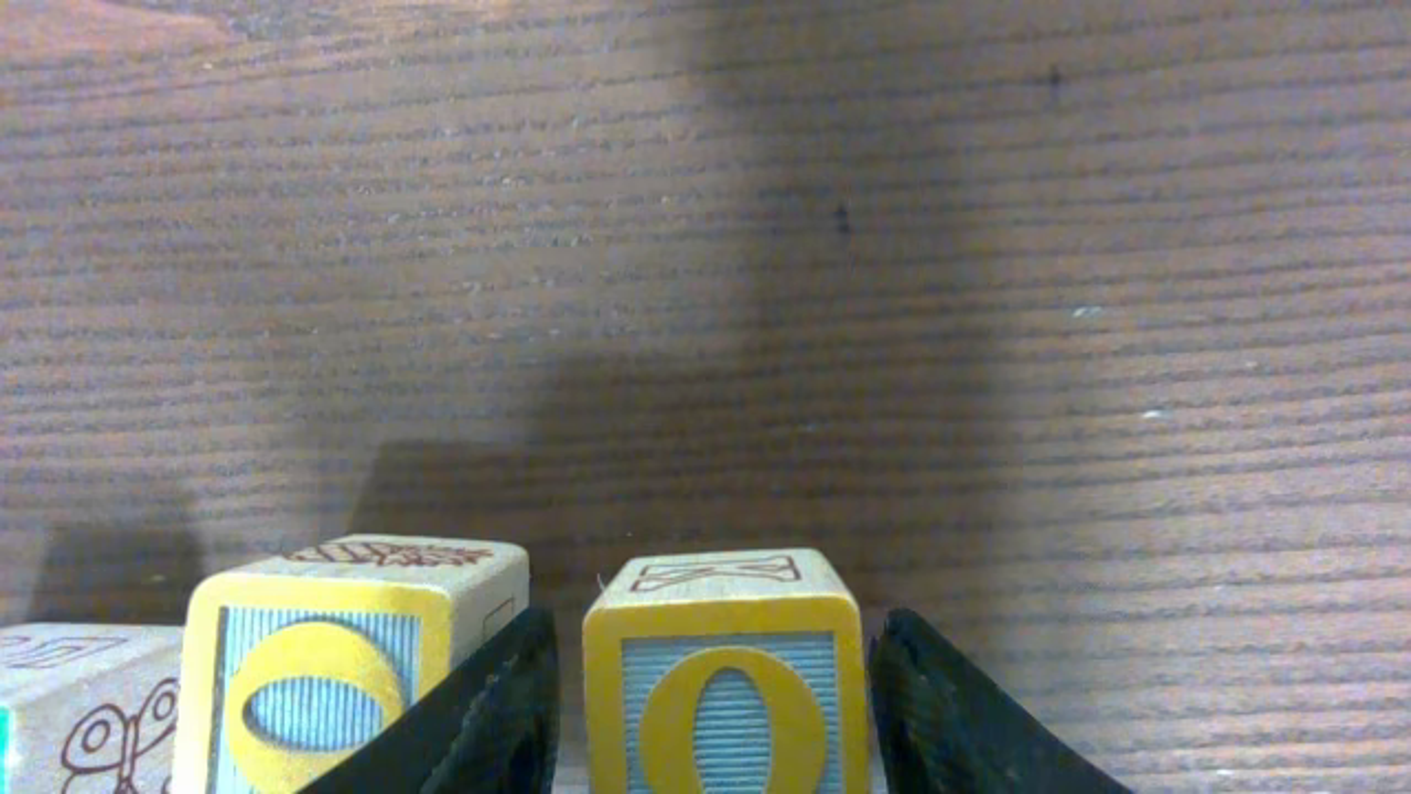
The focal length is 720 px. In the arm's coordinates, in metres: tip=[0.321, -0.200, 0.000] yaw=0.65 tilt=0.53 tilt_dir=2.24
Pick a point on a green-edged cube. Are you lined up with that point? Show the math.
Green-edged cube: pixel (78, 706)
Where the gripper would land: (703, 651)
Gap right in the image ≈ -0.075 m
Gap up in the image ≈ -0.005 m
Image right, in the arm's axes = (cos(yaw), sin(yaw)) = (cos(0.65), sin(0.65)) = (0.796, 0.605)
Image up, in the arm's axes = (-sin(yaw), cos(yaw)) = (-0.605, 0.796)
Move = gap right × image right + gap up × image up = -0.075 × (0.796, 0.605) + (-0.005) × (-0.605, 0.796) = (-0.057, -0.049) m
Target = tip + move = (0.321, -0.200) + (-0.057, -0.049) = (0.264, -0.249) m
Distance to move = √((-0.057)² + (-0.049)²) = 0.075 m
Lined up (within 0.02 m)? 0.075 ≥ 0.02, so no
